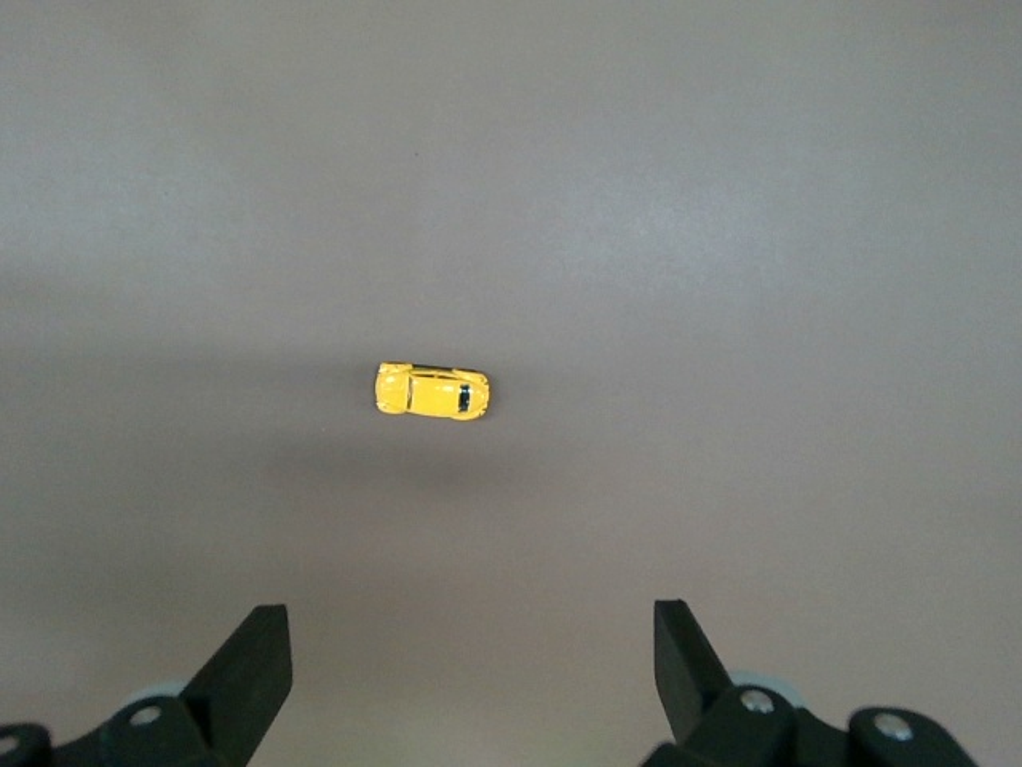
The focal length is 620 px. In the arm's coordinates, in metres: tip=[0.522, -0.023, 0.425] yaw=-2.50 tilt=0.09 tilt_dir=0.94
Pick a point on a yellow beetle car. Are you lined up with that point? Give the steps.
Yellow beetle car: pixel (438, 392)
Going straight down, the gripper lands at: (537, 384)
Gap right in the picture ≈ -0.087 m
Gap up in the picture ≈ 0.000 m
Picture right, in the arm's axes = (cos(yaw), sin(yaw)) = (cos(-2.50), sin(-2.50)) = (-0.801, -0.598)
Picture up, in the arm's axes = (-sin(yaw), cos(yaw)) = (0.598, -0.801)
Move = gap right * picture right + gap up * picture up = -0.087 * (-0.801, -0.598) + 0.000 * (0.598, -0.801) = (0.070, 0.052) m
Target = tip + move = (0.522, -0.023) + (0.070, 0.052) = (0.592, 0.029) m
Length of the move = sqrt(0.070^2 + 0.052^2) = 0.087 m
Lined up (within 0.02 m)? 0.087 >= 0.02, so no
